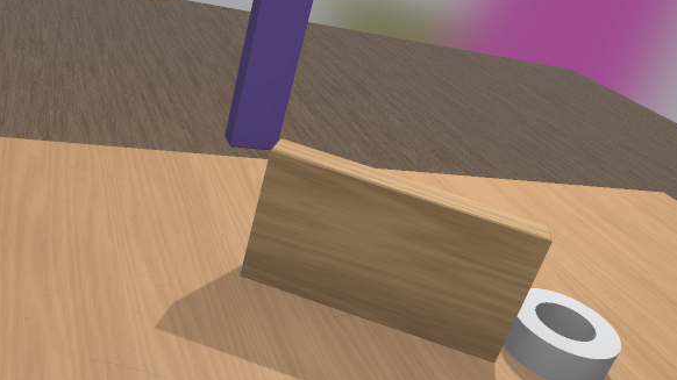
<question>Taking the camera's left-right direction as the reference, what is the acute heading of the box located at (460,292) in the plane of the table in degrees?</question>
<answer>about 10 deg</answer>
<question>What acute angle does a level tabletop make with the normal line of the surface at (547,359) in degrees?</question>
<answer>about 0 deg</answer>
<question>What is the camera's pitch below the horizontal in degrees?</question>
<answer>about 24 deg</answer>
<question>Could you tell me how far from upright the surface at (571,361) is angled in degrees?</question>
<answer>about 0 deg</answer>
